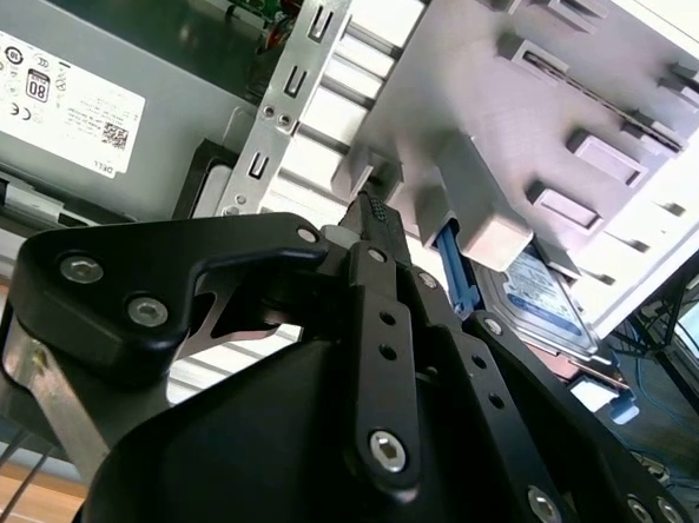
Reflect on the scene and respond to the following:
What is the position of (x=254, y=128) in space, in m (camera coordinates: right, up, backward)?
(-0.038, 0.052, -0.182)

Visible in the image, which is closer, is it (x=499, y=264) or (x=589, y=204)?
(x=499, y=264)

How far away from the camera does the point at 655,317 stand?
53.14 inches

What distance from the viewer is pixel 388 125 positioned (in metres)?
0.346

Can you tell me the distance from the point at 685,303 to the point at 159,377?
1536mm

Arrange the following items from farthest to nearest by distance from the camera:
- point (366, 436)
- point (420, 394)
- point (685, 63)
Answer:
point (685, 63), point (420, 394), point (366, 436)

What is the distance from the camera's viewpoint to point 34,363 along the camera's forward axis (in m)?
0.075

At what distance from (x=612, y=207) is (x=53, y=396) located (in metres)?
0.403

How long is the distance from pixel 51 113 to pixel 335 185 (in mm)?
216

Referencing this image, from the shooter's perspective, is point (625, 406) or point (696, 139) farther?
point (696, 139)

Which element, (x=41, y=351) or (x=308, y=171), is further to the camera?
(x=308, y=171)

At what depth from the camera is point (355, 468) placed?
0.061m

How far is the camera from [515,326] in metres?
0.263

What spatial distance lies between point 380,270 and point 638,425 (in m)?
2.030

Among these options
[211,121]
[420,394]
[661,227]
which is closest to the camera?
[420,394]

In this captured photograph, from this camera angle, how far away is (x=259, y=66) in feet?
0.757

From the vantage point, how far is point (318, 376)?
0.082m

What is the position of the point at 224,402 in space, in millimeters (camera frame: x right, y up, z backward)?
(-18, -21, -68)

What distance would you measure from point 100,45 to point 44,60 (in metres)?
0.025

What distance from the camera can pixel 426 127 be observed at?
346mm

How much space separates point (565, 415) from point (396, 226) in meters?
0.075

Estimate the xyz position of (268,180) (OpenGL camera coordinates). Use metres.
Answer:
(-0.034, 0.034, -0.194)

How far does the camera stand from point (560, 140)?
348 mm
